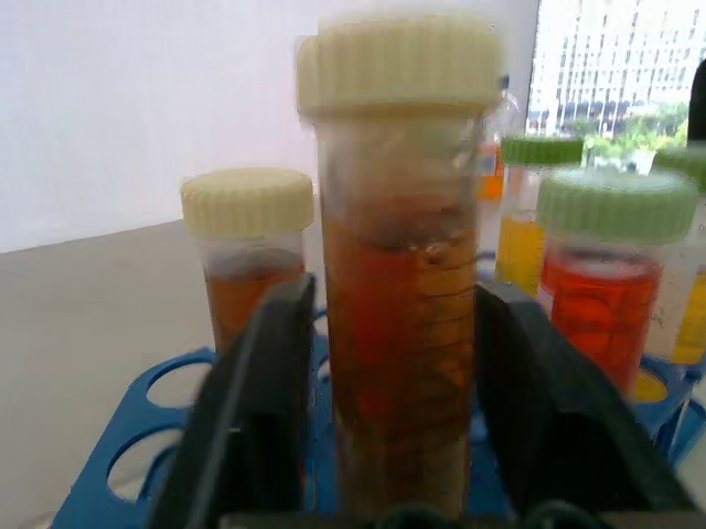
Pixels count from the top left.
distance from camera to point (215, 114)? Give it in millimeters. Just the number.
581
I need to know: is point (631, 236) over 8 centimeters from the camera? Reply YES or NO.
YES
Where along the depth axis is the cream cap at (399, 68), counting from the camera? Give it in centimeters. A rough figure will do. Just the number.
6
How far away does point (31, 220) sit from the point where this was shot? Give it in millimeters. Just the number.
491
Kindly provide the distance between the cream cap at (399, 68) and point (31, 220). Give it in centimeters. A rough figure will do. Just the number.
57
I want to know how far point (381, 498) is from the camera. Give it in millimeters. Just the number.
85
